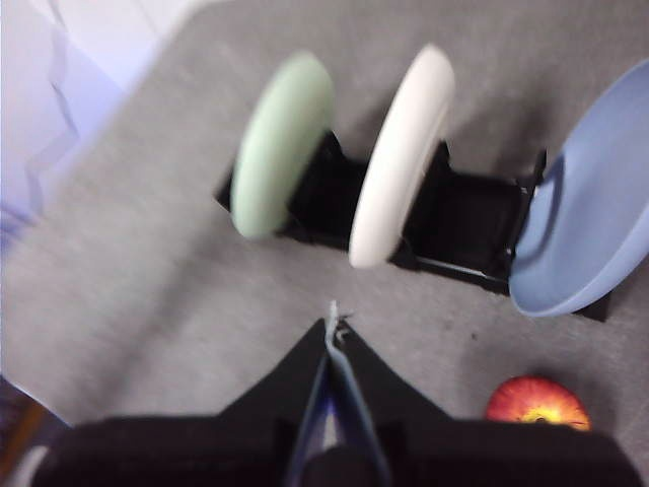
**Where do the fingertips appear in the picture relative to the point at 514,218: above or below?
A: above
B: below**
B

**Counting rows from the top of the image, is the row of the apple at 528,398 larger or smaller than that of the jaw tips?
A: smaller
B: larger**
B

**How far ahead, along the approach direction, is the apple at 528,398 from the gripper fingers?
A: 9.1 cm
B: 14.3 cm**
B

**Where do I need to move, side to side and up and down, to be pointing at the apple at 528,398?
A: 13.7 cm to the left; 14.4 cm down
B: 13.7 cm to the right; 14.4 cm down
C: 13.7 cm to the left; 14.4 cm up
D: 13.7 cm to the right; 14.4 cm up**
B

